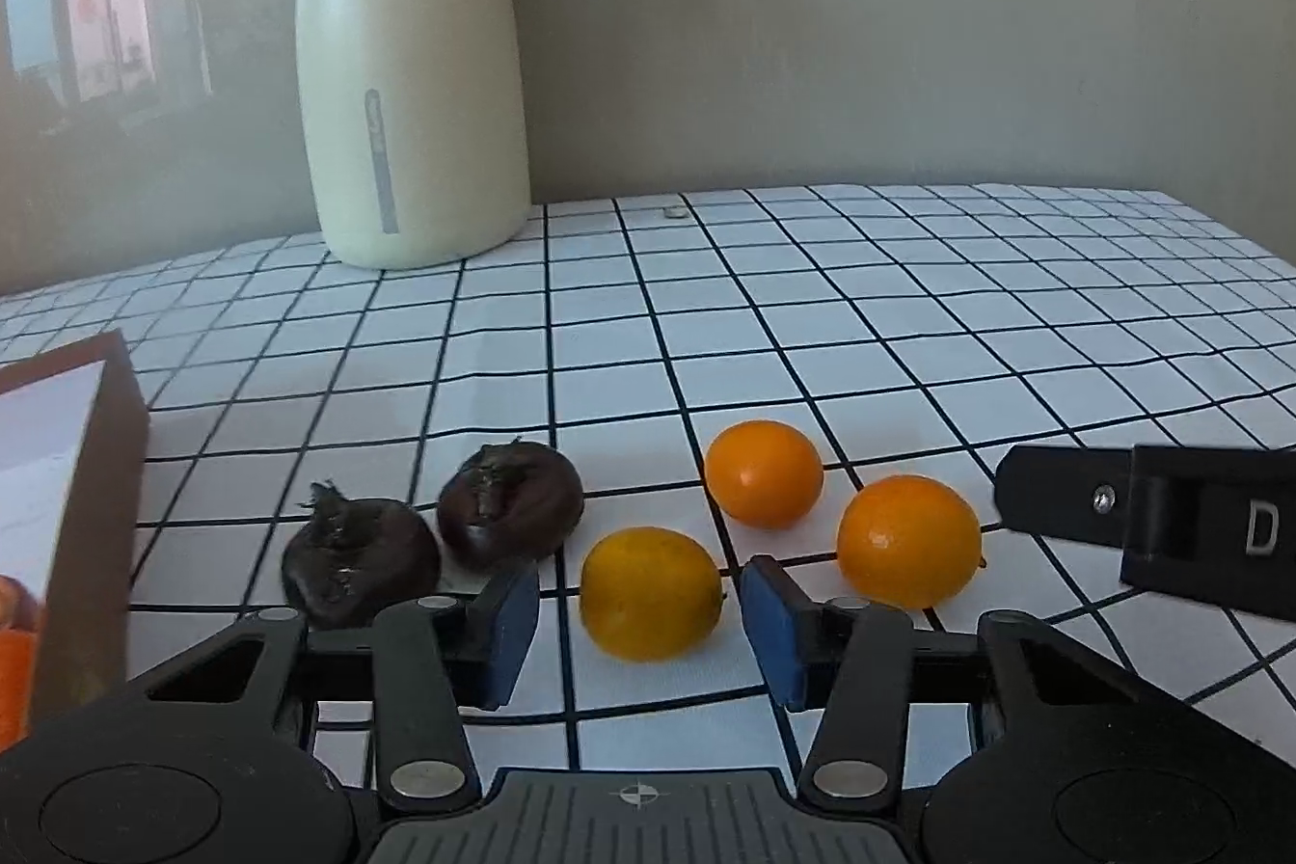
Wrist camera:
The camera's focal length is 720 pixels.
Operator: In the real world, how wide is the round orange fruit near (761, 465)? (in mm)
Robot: ~33 mm
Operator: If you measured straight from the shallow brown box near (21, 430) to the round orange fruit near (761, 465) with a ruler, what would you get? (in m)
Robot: ~0.291 m
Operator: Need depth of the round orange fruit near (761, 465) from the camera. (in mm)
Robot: ~191 mm
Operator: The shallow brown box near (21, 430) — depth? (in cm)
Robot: ~21.8 cm
